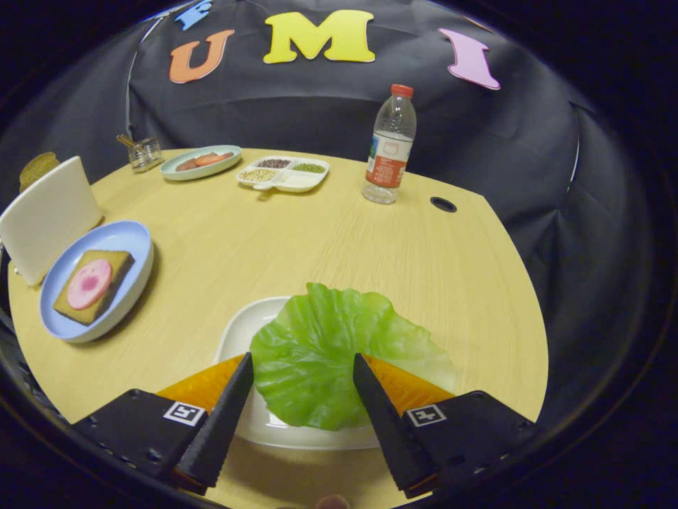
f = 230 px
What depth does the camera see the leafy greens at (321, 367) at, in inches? Approximately 5.5 inches.
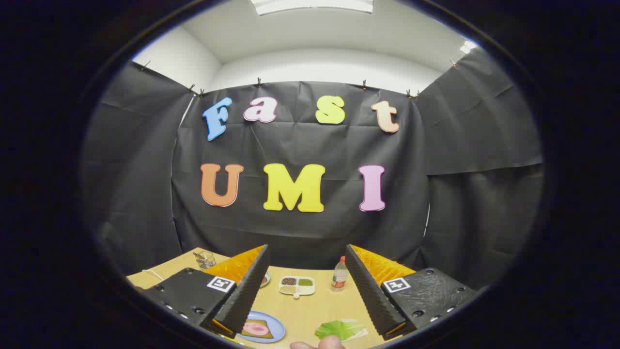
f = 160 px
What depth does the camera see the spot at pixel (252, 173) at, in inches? Approximately 35.3 inches.
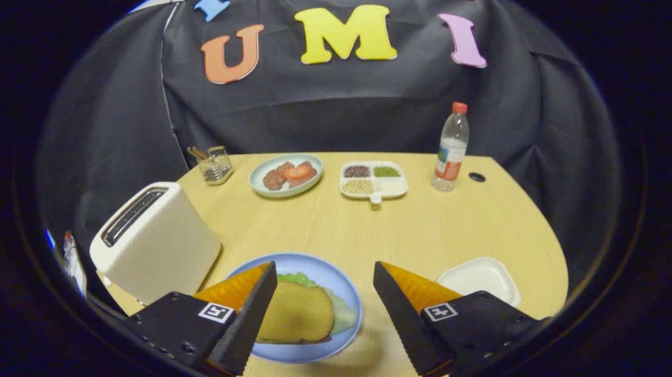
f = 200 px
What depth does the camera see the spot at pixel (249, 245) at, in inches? Approximately 12.8 inches.
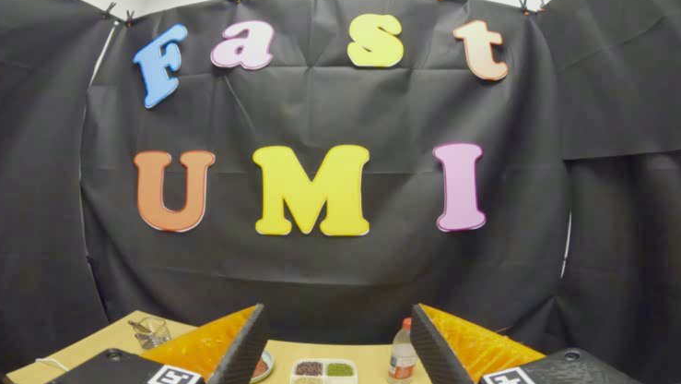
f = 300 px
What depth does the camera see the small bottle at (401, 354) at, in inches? Approximately 21.2 inches.
